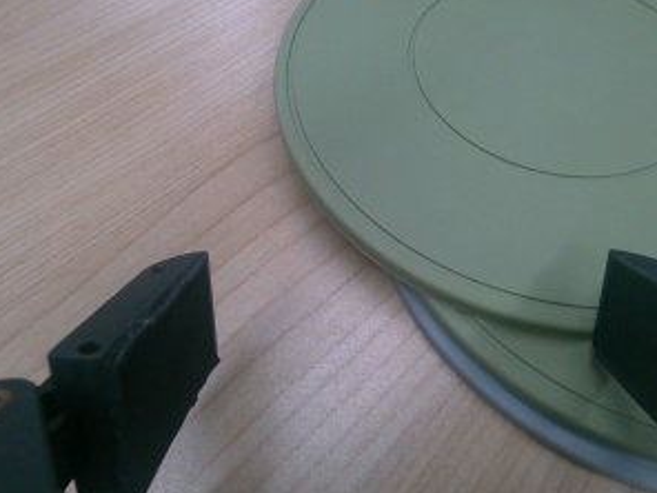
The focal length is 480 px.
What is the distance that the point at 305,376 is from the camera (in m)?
0.111

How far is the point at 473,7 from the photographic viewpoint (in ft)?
0.447

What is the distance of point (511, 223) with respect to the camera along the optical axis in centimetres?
10.4

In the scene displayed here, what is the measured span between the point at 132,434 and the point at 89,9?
0.170m

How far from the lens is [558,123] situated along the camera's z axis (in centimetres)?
11.1

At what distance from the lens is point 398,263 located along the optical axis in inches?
4.10

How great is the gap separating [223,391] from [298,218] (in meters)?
0.048

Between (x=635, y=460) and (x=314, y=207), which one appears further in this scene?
(x=314, y=207)

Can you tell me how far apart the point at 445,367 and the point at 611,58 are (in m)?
0.092

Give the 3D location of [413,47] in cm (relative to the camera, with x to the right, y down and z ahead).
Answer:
(2.3, -5.3, 12.8)

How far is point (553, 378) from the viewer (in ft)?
0.321

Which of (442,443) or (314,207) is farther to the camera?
(314,207)

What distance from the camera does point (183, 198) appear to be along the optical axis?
0.448 feet

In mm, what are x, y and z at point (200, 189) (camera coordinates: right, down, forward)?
(-36, -16, 138)

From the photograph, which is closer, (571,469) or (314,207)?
(571,469)

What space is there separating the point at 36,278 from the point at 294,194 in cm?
7.0

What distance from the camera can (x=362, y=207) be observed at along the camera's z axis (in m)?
0.102

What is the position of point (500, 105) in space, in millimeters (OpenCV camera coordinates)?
(42, -34, 115)

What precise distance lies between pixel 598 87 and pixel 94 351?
124 millimetres

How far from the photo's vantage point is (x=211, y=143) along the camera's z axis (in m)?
0.146
